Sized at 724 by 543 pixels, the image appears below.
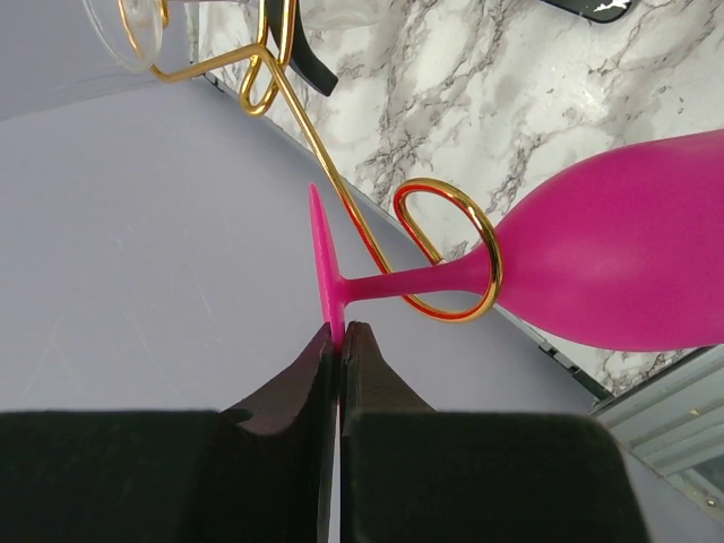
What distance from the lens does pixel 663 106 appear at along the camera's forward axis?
12.93 inches

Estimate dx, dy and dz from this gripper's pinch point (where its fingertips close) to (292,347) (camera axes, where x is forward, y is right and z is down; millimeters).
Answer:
(297, -67, 52)

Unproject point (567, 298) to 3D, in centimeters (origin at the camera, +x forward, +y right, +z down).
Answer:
(14.4, 6.6, 0.7)

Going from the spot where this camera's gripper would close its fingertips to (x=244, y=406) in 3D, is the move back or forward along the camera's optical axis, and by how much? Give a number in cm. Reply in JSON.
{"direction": "back", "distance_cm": 6.9}

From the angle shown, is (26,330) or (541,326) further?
(26,330)

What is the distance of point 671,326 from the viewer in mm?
140

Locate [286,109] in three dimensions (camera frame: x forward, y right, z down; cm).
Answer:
(57.8, -10.4, -22.0)

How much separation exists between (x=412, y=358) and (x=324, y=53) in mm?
355

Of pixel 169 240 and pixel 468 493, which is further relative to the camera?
pixel 169 240

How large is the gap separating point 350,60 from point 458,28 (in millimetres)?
135

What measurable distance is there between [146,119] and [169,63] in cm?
11.8

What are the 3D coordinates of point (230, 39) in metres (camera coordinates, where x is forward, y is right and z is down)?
(0.585, -0.181, -0.317)

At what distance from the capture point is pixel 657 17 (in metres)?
0.307

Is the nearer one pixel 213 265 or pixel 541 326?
pixel 541 326

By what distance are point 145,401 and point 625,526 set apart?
414 millimetres

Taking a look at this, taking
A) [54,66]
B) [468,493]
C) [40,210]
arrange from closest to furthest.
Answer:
[468,493], [40,210], [54,66]

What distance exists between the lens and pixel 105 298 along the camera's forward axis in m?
0.425

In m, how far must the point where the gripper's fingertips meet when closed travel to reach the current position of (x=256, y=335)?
0.315

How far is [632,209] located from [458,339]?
390mm

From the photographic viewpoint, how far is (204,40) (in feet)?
2.029

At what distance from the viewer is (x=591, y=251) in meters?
0.137

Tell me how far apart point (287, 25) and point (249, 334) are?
1.077ft

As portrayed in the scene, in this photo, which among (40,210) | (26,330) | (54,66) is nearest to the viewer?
(26,330)

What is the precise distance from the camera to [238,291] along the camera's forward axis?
47.1 cm

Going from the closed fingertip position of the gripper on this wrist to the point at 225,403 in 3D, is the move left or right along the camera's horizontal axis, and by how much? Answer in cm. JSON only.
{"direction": "left", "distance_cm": 11.8}

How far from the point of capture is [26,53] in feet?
1.696

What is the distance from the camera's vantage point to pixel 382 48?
45.1 cm
